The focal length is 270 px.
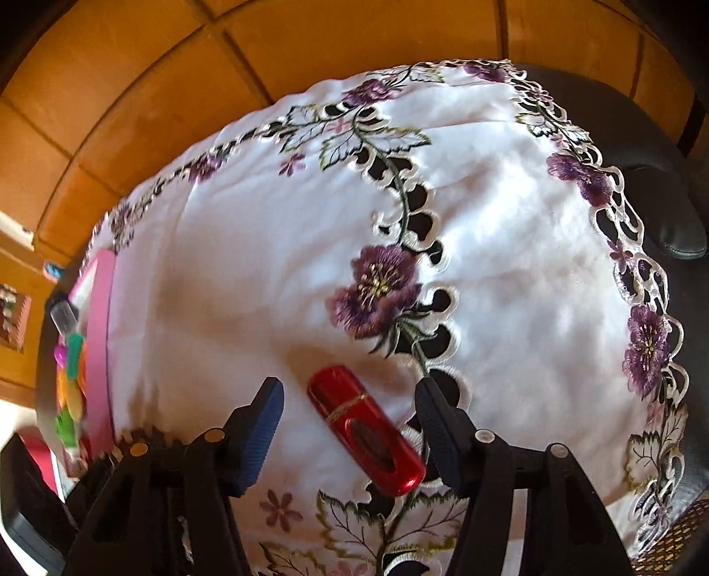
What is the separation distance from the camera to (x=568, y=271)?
12.3cm

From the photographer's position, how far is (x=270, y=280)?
0.600 feet

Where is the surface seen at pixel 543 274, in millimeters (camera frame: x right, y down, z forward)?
(114, -20, 128)

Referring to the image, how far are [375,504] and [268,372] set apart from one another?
100mm

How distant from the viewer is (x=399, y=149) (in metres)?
0.19

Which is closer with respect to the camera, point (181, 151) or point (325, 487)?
point (325, 487)

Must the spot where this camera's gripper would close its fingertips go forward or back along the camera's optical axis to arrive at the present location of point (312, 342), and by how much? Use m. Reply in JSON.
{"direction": "forward", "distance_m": 0.029}

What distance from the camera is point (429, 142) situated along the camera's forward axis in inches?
7.19

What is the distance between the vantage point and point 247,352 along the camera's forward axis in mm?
170

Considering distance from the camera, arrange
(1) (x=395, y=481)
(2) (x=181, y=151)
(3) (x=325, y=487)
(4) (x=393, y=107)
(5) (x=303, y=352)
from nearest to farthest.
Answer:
1. (1) (x=395, y=481)
2. (3) (x=325, y=487)
3. (5) (x=303, y=352)
4. (4) (x=393, y=107)
5. (2) (x=181, y=151)

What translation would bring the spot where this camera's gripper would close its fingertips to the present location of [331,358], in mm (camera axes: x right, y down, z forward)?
(-11, -9, 23)

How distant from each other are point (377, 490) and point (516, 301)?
12.5cm

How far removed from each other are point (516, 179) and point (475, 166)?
1.26 inches

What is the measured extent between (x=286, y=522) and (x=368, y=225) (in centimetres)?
19.5

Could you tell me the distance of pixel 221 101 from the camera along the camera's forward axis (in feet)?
0.97

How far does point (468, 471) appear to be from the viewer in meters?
0.06

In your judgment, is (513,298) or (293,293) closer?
(513,298)

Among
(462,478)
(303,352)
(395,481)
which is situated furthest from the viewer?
(303,352)

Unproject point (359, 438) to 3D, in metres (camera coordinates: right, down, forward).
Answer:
(0.005, 0.057, 0.111)

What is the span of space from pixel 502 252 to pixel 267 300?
0.501ft

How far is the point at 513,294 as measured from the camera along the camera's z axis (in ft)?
0.43

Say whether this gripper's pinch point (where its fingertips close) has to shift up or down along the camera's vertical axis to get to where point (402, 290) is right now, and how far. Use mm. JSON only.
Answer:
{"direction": "up", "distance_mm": 48}

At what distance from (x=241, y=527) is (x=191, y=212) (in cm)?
28.8

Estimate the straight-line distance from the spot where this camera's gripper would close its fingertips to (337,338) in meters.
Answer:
0.03

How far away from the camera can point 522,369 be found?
11.8cm

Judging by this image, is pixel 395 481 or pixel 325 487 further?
pixel 325 487

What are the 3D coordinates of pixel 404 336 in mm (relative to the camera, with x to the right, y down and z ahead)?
(30, 14, 143)
